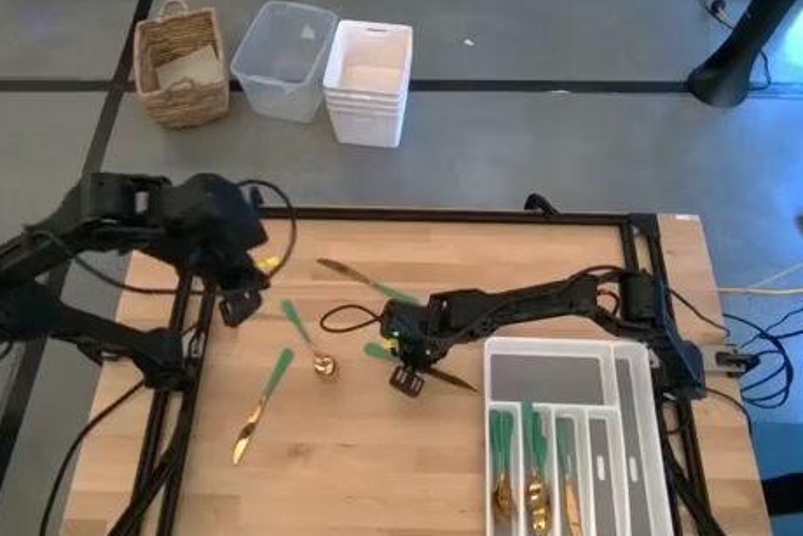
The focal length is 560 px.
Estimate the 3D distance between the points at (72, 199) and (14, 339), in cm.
25.3
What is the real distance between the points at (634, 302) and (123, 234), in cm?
61.3
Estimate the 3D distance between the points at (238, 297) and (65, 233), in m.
0.19
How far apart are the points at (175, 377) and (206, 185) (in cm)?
47.4
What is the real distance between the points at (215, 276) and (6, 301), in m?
0.24
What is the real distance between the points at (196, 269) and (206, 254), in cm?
2.5
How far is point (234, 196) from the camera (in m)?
0.62
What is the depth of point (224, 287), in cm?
71.0
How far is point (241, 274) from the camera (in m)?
0.71
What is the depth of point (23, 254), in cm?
60.1
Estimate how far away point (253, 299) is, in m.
0.67
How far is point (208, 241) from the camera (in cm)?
66.2
